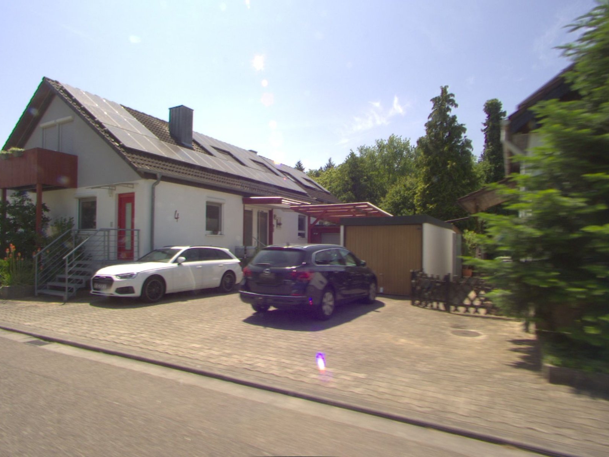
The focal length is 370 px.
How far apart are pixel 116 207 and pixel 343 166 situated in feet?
229

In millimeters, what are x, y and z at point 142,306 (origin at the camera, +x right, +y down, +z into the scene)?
(-3792, 1764, 8625)

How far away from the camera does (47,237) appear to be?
38.9 feet

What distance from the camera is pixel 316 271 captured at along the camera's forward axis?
7176 millimetres

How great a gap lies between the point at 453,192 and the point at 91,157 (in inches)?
789

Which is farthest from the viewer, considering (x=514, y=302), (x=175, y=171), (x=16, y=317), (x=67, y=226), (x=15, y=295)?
(x=67, y=226)

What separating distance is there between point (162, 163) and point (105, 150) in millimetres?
2103

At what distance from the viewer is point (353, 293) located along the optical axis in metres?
8.56

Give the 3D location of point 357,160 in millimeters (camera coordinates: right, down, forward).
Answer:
(11277, -13986, 80449)

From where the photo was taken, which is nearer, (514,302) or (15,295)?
(514,302)

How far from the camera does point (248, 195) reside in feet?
53.4

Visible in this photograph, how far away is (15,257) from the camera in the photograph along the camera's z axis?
411 inches

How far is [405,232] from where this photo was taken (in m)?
11.7

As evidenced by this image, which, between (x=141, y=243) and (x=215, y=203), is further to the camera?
(x=215, y=203)

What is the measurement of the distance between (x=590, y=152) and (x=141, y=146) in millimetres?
11946

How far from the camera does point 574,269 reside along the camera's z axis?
4749 millimetres

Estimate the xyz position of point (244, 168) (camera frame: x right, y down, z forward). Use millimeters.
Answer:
(-2996, -2901, 18652)

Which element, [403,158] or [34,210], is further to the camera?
[403,158]

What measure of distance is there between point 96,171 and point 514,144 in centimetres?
1264

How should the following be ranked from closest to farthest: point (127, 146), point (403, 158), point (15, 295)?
point (15, 295) < point (127, 146) < point (403, 158)

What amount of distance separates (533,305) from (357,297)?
4.22 metres

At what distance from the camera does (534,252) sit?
525 cm

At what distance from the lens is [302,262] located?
7115 mm
